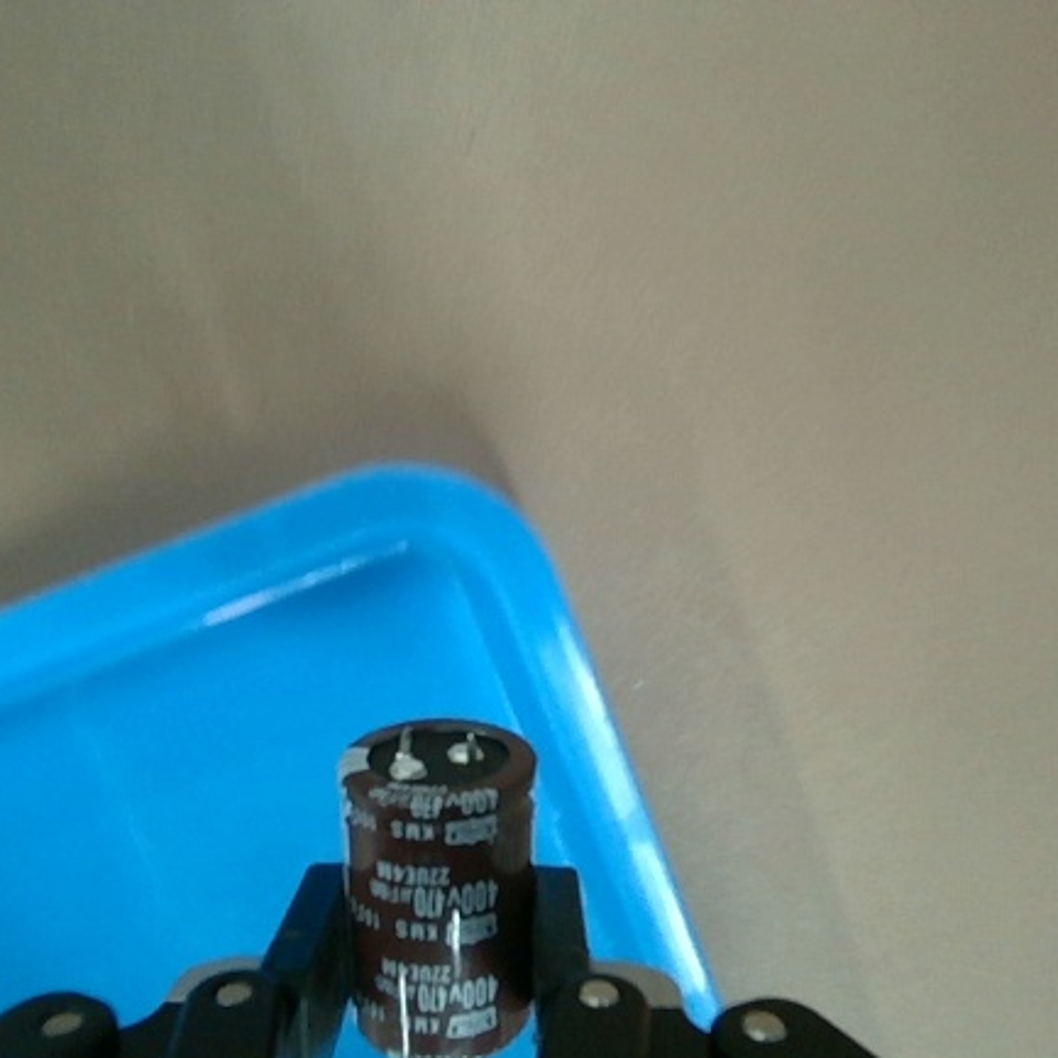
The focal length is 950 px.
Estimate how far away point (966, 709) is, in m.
0.257
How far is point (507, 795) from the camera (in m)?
0.136
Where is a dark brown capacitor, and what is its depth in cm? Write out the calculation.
Pixel: (438, 805)
Edge pixels: (350, 894), (531, 894)
Size in the image = 531 - 350 = 181 px
Real size ~ 2.7 cm
Depth = focal length * real size / size in the image = 950 * 2.7 / 181 = 14.2 cm
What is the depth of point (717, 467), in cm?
23.8
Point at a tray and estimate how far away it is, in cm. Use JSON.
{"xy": [76, 792], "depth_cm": 25.4}
